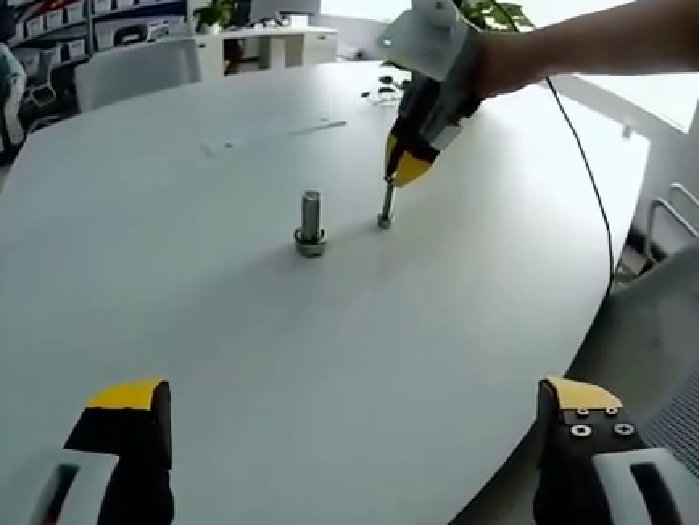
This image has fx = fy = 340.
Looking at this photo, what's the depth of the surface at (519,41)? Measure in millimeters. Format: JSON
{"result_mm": 230}
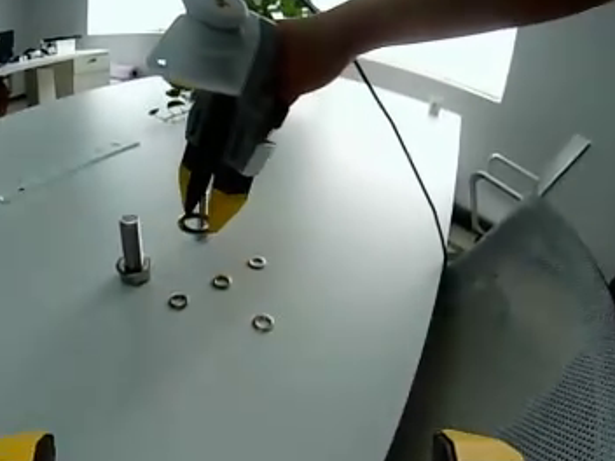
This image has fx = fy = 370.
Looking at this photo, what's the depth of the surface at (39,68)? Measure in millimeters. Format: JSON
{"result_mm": 2570}
